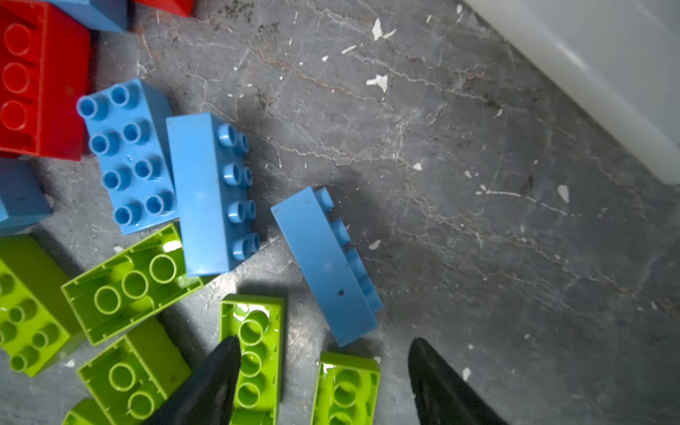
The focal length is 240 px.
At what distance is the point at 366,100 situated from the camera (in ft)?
0.411

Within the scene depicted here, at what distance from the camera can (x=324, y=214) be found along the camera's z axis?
0.103 m

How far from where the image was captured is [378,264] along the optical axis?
0.430 ft

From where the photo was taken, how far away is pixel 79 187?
0.442 feet

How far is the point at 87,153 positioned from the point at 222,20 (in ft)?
0.334

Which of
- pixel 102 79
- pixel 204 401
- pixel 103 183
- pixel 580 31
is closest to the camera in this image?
pixel 204 401

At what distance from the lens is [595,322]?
128mm

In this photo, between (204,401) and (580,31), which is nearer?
(204,401)

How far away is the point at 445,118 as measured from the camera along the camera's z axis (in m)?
0.124

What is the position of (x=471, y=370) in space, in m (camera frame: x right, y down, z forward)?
(0.082, 0.083, 0.132)

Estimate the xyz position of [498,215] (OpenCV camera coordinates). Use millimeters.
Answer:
(92, 2, 127)

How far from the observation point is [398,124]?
126 mm

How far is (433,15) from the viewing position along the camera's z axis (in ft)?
0.398

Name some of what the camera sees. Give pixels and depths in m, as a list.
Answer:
- upturned green brick (346, 386): 0.128 m
- blue brick (323, 264): 0.105 m

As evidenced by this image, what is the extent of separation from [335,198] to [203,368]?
88mm

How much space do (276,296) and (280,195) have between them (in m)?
0.054

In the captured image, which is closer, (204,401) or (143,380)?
(204,401)

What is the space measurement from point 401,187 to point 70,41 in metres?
0.177
